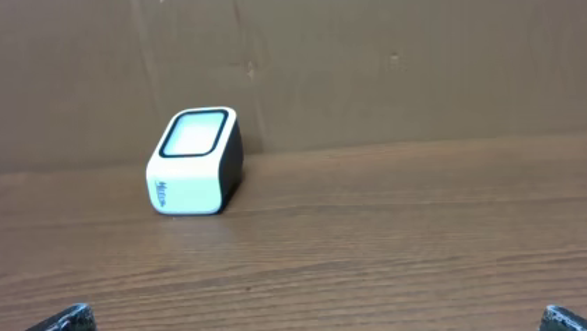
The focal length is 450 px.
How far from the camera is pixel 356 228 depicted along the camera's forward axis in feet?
1.482

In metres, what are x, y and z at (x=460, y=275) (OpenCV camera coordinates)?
(0.138, 0.090, 0.365)

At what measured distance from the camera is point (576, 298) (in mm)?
324

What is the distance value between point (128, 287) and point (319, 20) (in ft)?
1.247

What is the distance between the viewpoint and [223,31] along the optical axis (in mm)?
601

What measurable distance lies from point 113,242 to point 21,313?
0.364ft

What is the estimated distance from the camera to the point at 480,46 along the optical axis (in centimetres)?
55.1

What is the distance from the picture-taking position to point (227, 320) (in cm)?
36.5

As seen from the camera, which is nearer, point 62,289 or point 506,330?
point 506,330

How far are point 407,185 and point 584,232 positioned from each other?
18.2cm

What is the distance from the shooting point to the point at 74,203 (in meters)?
0.606

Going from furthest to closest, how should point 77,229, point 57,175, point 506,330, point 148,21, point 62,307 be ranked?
point 57,175 → point 148,21 → point 77,229 → point 62,307 → point 506,330

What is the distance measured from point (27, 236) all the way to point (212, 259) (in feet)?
0.835

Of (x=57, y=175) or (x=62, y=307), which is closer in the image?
(x=62, y=307)

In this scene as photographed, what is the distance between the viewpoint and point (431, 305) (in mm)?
342

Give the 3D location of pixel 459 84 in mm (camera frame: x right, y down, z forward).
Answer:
(215, -105, 574)

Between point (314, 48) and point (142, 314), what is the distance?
0.377 m

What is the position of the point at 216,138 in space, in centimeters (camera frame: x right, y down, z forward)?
(-8.8, -3.1, 53.1)

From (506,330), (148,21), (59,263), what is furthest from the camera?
(148,21)

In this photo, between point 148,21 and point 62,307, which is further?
point 148,21

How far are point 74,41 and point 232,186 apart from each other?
317mm

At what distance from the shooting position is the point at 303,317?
35.2 cm

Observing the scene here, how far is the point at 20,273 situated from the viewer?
1.554 ft
